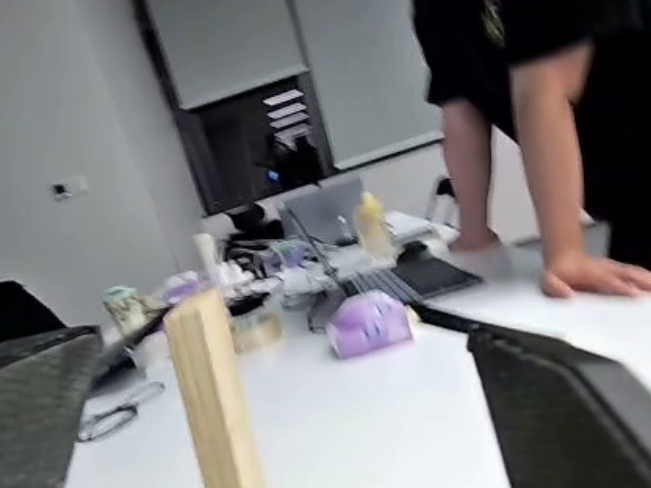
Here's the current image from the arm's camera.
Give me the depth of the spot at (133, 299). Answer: 118.5 centimeters
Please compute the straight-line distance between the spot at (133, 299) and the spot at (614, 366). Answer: 124.3 centimeters
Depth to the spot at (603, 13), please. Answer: 73.7 centimeters
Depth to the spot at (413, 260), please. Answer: 117.9 centimeters
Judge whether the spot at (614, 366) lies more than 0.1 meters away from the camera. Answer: no
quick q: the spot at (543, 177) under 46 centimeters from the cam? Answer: no
